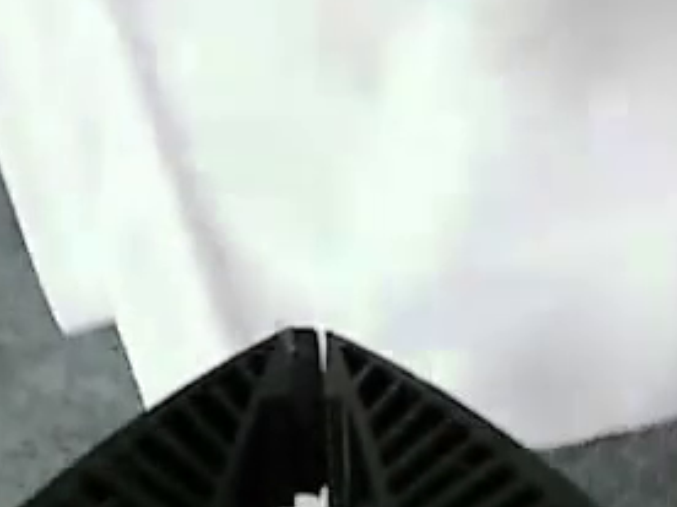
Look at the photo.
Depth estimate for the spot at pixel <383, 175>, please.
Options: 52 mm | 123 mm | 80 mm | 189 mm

189 mm

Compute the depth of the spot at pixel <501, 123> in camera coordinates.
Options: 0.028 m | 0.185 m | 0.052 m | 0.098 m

0.185 m

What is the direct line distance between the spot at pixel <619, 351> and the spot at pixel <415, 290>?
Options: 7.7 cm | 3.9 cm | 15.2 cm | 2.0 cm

3.9 cm

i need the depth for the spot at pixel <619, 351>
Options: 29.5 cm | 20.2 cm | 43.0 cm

20.2 cm

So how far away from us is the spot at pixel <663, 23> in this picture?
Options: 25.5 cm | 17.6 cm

17.6 cm

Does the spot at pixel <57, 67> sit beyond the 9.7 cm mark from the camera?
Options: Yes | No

Yes

